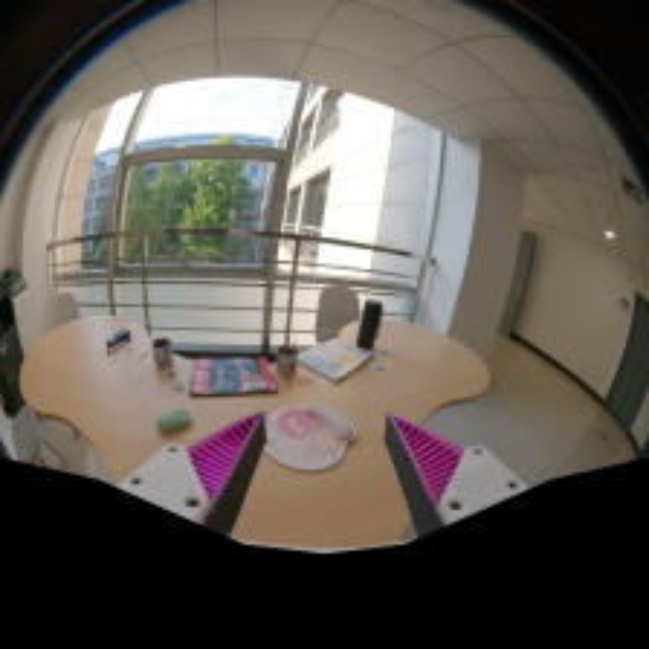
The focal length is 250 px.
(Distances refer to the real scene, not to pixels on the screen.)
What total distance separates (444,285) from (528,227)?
333.9 centimetres

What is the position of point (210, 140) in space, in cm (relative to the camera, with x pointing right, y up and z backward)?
(-95.1, 151.5, -150.8)

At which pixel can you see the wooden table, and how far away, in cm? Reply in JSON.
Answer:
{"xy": [320, 499], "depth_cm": 42.7}

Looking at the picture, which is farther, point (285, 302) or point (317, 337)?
point (285, 302)

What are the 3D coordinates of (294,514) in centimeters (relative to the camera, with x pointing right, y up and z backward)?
(-6.0, -36.9, -38.4)

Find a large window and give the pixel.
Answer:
[204,218]

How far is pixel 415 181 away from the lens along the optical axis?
2531 mm

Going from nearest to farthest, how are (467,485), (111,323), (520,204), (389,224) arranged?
(467,485) → (111,323) → (520,204) → (389,224)

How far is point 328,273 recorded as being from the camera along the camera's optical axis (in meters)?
2.303

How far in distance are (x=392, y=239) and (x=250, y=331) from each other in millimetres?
2063

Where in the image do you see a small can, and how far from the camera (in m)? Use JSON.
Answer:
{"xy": [163, 354], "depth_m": 0.710}

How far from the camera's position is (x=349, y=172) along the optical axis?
2778 millimetres

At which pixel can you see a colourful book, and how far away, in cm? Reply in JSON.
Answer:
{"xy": [233, 375], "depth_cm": 78.1}

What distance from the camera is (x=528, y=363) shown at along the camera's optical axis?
10.377 feet

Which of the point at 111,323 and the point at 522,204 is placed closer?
the point at 111,323

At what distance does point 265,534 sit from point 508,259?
3.048 metres

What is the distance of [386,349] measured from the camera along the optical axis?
3.777 feet

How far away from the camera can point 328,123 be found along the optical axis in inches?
91.09

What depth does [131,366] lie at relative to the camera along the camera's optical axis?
0.687m

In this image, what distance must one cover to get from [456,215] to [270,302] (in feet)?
6.396

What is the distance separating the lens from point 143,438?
448 mm
